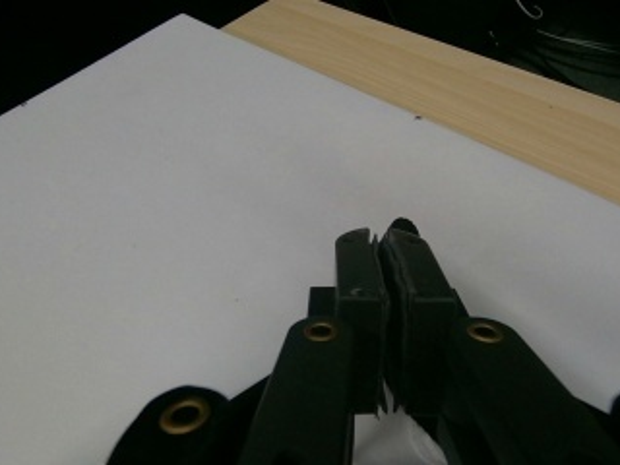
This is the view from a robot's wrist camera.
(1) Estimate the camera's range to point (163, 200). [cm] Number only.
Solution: 20.1
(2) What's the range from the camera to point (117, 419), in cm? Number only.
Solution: 14.4
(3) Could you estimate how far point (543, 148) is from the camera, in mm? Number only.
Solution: 218
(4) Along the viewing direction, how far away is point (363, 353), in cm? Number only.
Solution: 7.8
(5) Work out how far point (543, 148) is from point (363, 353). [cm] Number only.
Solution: 19.3
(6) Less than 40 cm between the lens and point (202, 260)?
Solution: Yes
